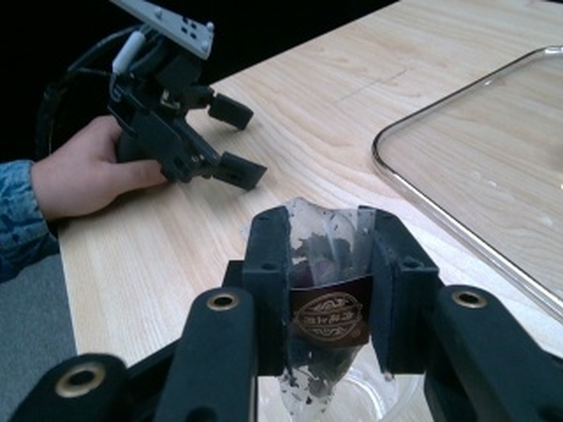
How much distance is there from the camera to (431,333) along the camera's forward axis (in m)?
0.074

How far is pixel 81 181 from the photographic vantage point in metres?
0.309

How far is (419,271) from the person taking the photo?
0.075 metres

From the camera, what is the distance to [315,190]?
0.310 m

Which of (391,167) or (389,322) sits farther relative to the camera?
(391,167)

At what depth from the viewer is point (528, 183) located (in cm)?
26.8

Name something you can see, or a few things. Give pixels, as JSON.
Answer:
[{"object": "clear sachet", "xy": [322, 308]}]

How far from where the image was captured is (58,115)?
1.064ft

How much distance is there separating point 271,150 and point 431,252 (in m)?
0.180

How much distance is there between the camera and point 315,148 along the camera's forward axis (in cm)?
34.9

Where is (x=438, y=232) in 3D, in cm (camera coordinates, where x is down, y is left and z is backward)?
(1.5, -10.6, -25.6)

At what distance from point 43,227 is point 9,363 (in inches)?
42.53

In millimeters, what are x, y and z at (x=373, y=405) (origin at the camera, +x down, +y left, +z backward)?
(98, -46, -190)

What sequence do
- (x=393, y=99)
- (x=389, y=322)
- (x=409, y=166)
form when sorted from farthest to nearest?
(x=393, y=99) → (x=409, y=166) → (x=389, y=322)

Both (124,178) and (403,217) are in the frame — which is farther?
(124,178)

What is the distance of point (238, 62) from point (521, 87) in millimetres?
538

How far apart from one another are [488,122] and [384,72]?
5.35 inches

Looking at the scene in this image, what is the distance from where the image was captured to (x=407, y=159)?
0.312 meters
